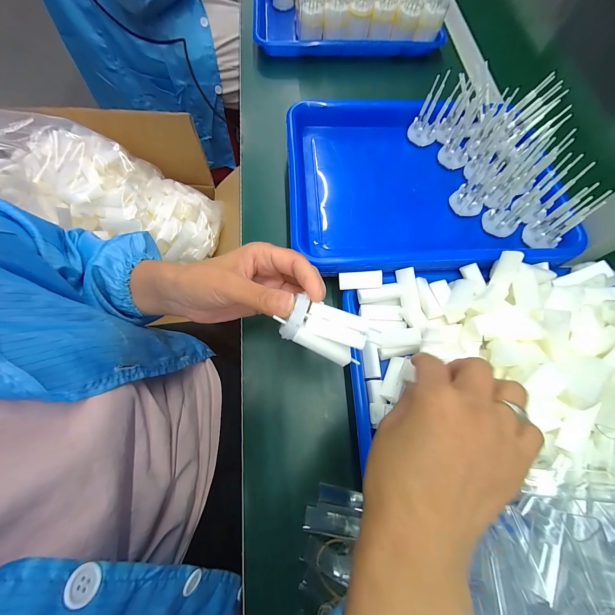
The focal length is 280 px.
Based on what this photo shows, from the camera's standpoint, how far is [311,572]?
239 mm

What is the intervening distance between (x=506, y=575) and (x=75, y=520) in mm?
313

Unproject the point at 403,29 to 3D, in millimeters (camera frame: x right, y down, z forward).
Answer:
(161, -467, 463)

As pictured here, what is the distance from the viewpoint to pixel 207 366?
46.3cm

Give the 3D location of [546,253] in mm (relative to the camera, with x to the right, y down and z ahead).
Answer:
(261, -59, 301)

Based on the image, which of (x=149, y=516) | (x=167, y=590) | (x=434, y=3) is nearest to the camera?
(x=167, y=590)

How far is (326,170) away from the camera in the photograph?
36.3cm

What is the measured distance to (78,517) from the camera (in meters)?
0.188

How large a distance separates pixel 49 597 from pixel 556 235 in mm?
511

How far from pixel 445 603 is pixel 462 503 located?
4.0 centimetres

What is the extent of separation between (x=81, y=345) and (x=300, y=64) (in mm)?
564

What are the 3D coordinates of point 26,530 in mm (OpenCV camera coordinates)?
(-169, 134, 166)

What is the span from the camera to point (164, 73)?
790 mm

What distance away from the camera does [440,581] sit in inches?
4.78

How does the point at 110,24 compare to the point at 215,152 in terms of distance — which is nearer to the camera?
the point at 110,24

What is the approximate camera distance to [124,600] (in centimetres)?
18.8

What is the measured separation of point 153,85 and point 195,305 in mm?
953

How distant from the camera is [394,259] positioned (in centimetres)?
29.3

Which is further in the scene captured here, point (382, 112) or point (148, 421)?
point (382, 112)

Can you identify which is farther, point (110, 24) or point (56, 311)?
point (110, 24)

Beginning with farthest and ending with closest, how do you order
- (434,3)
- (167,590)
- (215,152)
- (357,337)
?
(215,152) → (434,3) → (167,590) → (357,337)

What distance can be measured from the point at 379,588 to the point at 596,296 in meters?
0.316

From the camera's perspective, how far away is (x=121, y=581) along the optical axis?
188 mm
